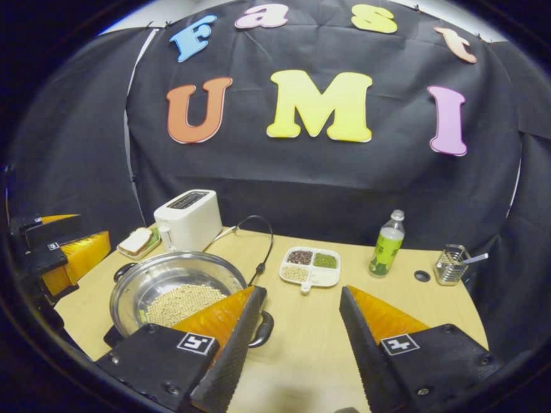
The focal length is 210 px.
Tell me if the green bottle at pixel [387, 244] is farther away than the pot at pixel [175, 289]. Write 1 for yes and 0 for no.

1

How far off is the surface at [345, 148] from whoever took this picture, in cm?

63.0cm

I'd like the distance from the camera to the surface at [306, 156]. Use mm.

666mm

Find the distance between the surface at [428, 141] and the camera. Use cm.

53.5cm

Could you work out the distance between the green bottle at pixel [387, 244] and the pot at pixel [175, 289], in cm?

49.6cm

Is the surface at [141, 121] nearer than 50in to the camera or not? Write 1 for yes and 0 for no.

1

